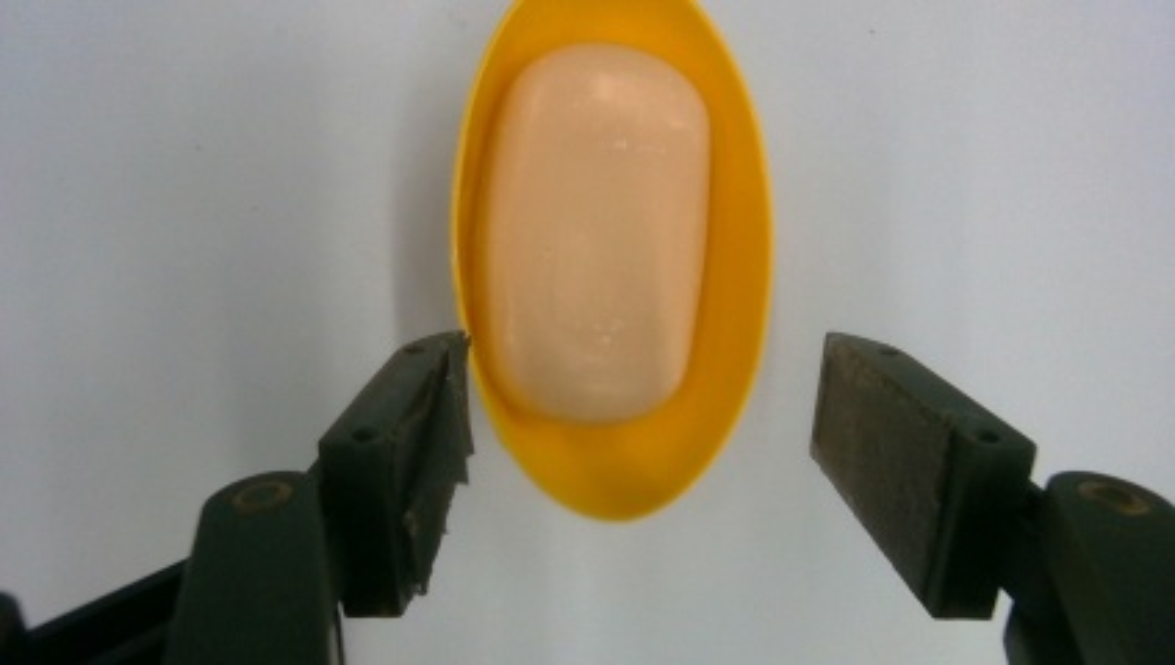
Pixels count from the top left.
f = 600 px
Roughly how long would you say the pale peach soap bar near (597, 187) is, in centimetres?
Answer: 9.5 centimetres.
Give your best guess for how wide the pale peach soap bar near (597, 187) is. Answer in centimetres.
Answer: 5.8 centimetres.
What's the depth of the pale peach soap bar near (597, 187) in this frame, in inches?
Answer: 5.8 inches.
